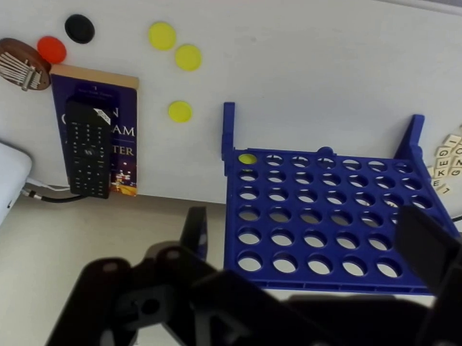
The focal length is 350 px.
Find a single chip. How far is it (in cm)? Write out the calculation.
Location: (180, 111)
Endpoints: (168, 111), (192, 111)
Span in the image = 192 - 168 = 24 px
Actual span ≈ 3.3 cm
Depth = focal length * actual span / span in the image = 350 * 3.3 / 24 = 48.1 cm
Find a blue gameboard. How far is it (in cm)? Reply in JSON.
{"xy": [265, 235], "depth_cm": 37.2}
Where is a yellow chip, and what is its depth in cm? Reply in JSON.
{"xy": [247, 158], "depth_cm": 47.2}
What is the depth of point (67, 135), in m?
0.454
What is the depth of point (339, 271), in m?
0.345
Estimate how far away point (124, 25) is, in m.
0.414
